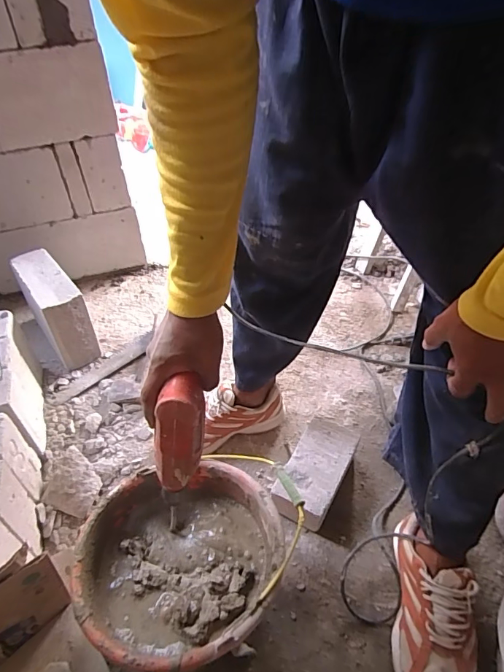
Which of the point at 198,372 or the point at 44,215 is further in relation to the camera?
the point at 44,215

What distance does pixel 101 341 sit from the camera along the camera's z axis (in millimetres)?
1116

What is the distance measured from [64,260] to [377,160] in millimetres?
1091

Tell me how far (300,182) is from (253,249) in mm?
126

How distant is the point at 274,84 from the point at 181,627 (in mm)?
648

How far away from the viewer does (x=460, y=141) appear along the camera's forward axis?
0.40 m

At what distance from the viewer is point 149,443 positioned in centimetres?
88.0

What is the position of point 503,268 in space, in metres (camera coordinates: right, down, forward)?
(0.226, -0.057, 0.406)

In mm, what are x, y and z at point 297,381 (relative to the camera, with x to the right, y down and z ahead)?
(105, 118, 1026)

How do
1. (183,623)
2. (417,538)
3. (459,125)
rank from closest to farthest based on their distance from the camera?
1. (459,125)
2. (183,623)
3. (417,538)

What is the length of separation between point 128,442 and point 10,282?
0.73 m

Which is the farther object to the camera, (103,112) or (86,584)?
(103,112)

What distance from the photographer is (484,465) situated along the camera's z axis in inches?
21.13

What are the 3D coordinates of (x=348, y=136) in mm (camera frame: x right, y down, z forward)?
(94, -197, 449)

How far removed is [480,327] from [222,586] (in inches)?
17.89

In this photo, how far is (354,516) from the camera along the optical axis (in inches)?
30.20

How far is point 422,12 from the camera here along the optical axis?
0.36 meters

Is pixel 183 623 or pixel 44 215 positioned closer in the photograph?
pixel 183 623

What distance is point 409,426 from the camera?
62.0 centimetres

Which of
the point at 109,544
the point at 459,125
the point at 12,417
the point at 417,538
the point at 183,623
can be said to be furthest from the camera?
the point at 12,417

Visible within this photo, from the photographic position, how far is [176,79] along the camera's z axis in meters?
0.35

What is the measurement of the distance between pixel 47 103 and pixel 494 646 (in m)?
1.42

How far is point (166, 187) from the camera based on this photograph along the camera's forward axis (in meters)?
0.42
